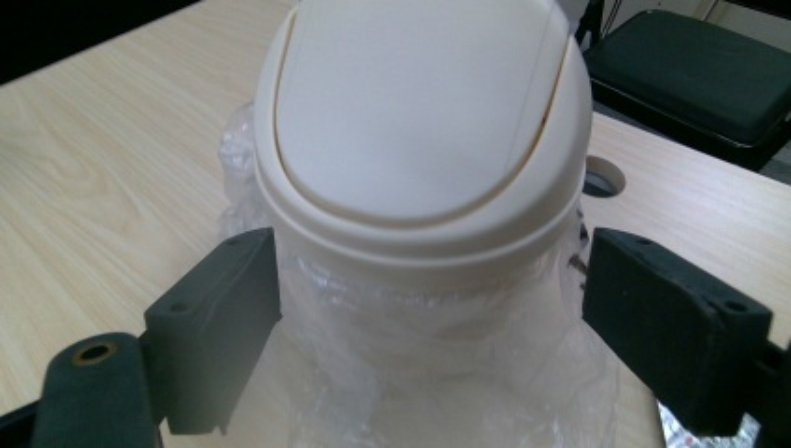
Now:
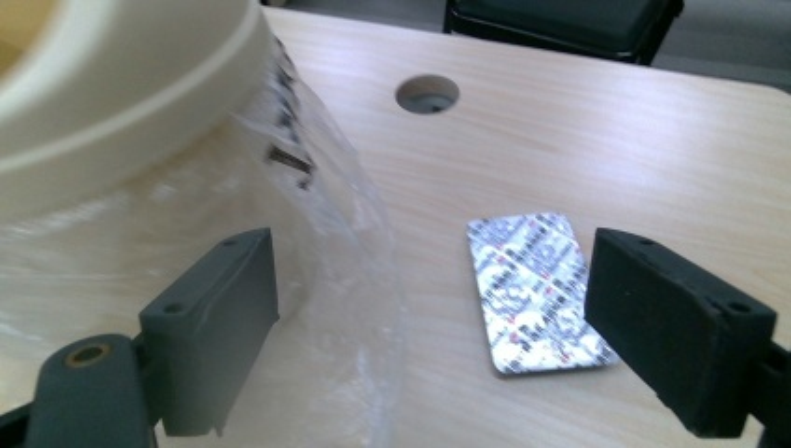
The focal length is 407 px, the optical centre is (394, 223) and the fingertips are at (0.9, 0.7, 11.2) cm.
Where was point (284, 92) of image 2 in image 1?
[580, 220]
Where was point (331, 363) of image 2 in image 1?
[529, 421]
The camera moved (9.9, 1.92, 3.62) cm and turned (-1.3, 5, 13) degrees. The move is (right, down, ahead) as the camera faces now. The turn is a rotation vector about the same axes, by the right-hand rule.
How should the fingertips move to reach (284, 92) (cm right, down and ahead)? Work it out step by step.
In image 1: (580, 220)
Lens distortion: small
Corrected for the turn = (580, 220) rotated by (1.3, -5, -13) degrees = (533, 175)
Parallax in x = 533 − 284 = 249 px
Pixels from centre = 533 − 394 = 139 px
Depth = (focal length × move right − pixels from centre × move ahead) / parallax = (407 × 9.9 − 139 × 3.62) / 249 = (4029.3 − 503.18) / 249 = 3526.12 / 249 = 14.2 cm
Right of the camera = (x − centre x) × depth / focal length = (284 − 394) × 14.2 / 407 = -3.8 cm
Down from the camera = (y − centre y) × depth / focal length = (92 − 223) × 14.2 / 407 = -4.6 cm
Offset = (right, down, depth) − fingertips = (-3.8, -4.6, 14.2) − (0.9, 0.7, 11.2) = (-4.7, -5.3, 3.0) cm
Would the fingertips close on that exact spot? no
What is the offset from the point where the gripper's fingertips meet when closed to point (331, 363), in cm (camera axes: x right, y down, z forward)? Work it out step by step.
In image 1: (529, 421)
Lens distortion: small
Corrected for the turn = (529, 421) rotated by (1.3, -5, -13) degrees = (528, 374)
Parallax in x = 528 − 331 = 197 px
Pixels from centre = 528 − 394 = 134 px
Depth = (focal length × move right − pixels from centre × move ahead) / parallax = (407 × 9.9 − 134 × 3.62) / 197 = (4029.3 − 485.08) / 197 = 3544.22 / 197 = 18.0 cm
Right of the camera = (x − centre x) × depth / focal length = (331 − 394) × 18.0 / 407 = -2.8 cm
Down from the camera = (y − centre y) × depth / focal length = (363 − 223) × 18.0 / 407 = 6.2 cm
Offset = (right, down, depth) − fingertips = (-2.8, 6.2, 18.0) − (0.9, 0.7, 11.2) = (-3.7, 5.5, 6.8) cm
Would the fingertips close on that exact spot? no
